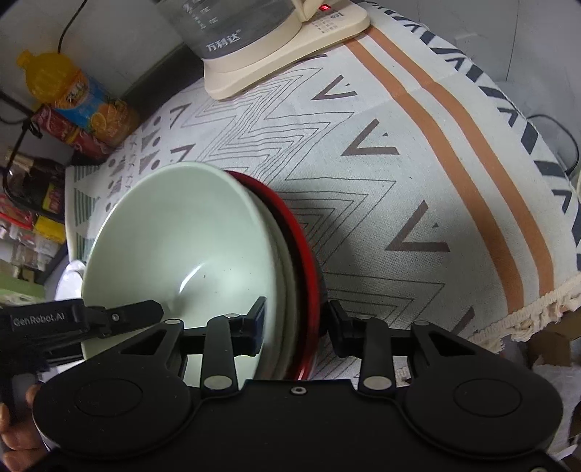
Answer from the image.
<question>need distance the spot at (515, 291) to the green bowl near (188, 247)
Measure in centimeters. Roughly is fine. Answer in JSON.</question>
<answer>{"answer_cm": 23}</answer>
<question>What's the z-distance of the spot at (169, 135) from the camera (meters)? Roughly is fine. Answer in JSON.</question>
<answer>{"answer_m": 0.33}</answer>
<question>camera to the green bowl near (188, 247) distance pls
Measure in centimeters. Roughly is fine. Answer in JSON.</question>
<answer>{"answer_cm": 18}</answer>
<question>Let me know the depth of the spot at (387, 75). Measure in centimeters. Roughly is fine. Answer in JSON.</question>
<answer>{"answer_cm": 21}</answer>
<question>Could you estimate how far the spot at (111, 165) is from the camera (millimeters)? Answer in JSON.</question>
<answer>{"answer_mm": 389}</answer>
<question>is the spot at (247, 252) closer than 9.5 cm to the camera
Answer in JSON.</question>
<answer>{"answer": false}</answer>
